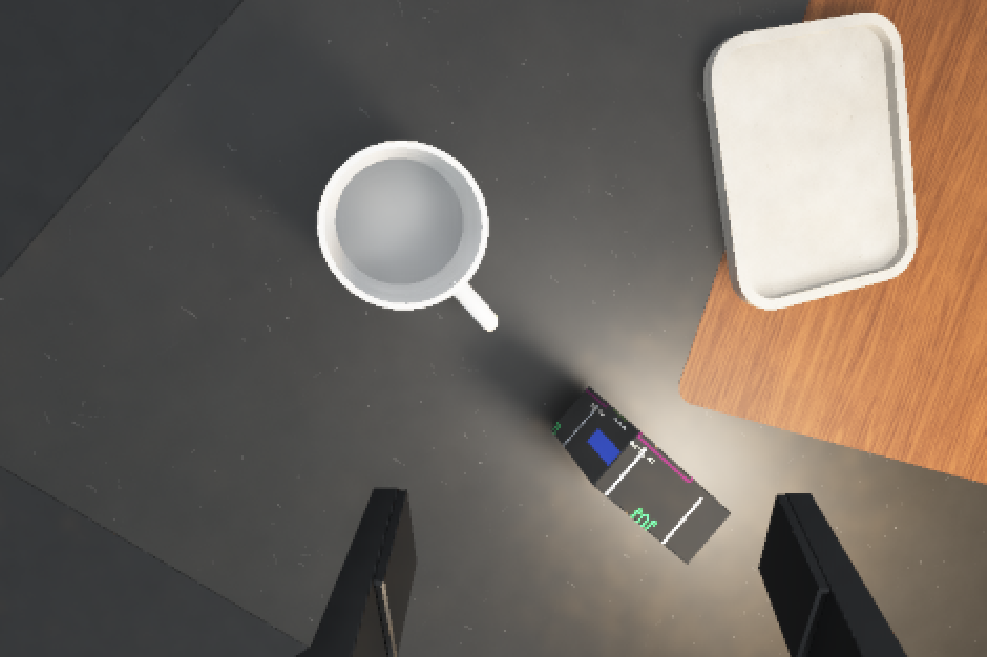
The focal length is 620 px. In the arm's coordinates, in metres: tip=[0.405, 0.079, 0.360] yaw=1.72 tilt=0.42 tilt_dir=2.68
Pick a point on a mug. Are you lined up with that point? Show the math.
Mug: at (406, 227)
Going straight down, the gripper lands at: (446, 307)
Offset right in the image ≈ -0.025 m
Offset up in the image ≈ 0.051 m
Image right, in the arm's axes = (cos(yaw), sin(yaw)) = (cos(1.72), sin(1.72)) = (-0.149, 0.989)
Image up, in the arm's axes = (-sin(yaw), cos(yaw)) = (-0.989, -0.149)
Move = offset right · image right + offset up · image up = -0.025 · (-0.149, 0.989) + 0.051 · (-0.989, -0.149) = (-0.047, -0.032) m
Goal = tip + move = (0.405, 0.079) + (-0.047, -0.032) = (0.358, 0.047) m
Distance to move = √((-0.047)² + (-0.032)²) = 0.057 m
Lined up (within 0.02 m)? 0.057 ≥ 0.02, so no
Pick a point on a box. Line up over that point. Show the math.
Box: at (639, 475)
Going straight down, the gripper lands at: (446, 307)
Offset right in the image ≈ 0.097 m
Offset up in the image ≈ -0.085 m
Image right, in the arm's axes = (cos(yaw), sin(yaw)) = (cos(1.72), sin(1.72)) = (-0.149, 0.989)
Image up, in the arm's axes = (-sin(yaw), cos(yaw)) = (-0.989, -0.149)
Move = offset right · image right + offset up · image up = 0.097 · (-0.149, 0.989) + (-0.085) · (-0.989, -0.149) = (0.070, 0.109) m
Goal = tip + move = (0.405, 0.079) + (0.070, 0.109) = (0.475, 0.188) m
Distance to move = √(0.070² + 0.109²) = 0.130 m
Already lined up (within 0.02 m)? 0.130 ≥ 0.02, so no
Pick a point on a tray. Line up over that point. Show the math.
Tray: at (811, 158)
Going straight down, the gripper lands at: (446, 307)
Offset right in the image ≈ 0.258 m
Offset up in the image ≈ 0.098 m
Image right, in the arm's axes = (cos(yaw), sin(yaw)) = (cos(1.72), sin(1.72)) = (-0.149, 0.989)
Image up, in the arm's axes = (-sin(yaw), cos(yaw)) = (-0.989, -0.149)
Move = offset right · image right + offset up · image up = 0.258 · (-0.149, 0.989) + 0.098 · (-0.989, -0.149) = (-0.135, 0.241) m
Goal = tip + move = (0.405, 0.079) + (-0.135, 0.241) = (0.270, 0.320) m
Distance to move = √((-0.135)² + 0.241²) = 0.276 m
Already lined up (within 0.02 m)? 0.276 ≥ 0.02, so no
